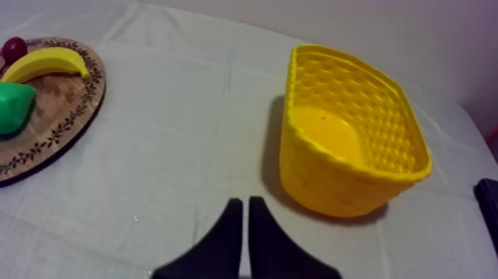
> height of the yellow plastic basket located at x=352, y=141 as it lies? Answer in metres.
0.10
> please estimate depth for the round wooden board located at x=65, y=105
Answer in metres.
0.31
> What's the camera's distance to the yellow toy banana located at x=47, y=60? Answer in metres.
0.32
